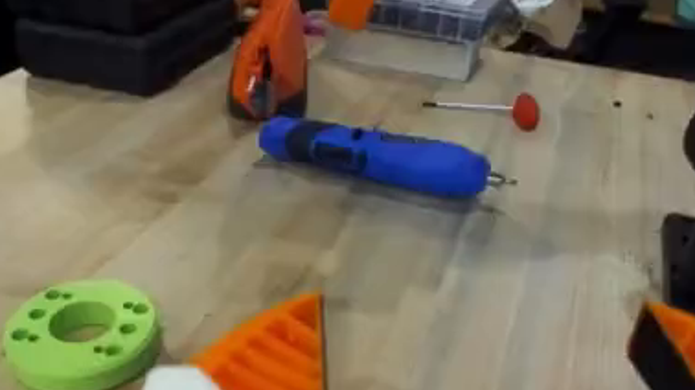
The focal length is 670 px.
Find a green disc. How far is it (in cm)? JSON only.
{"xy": [81, 335], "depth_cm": 41.6}
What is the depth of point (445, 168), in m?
0.554
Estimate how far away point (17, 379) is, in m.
0.386
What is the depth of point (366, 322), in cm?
44.5
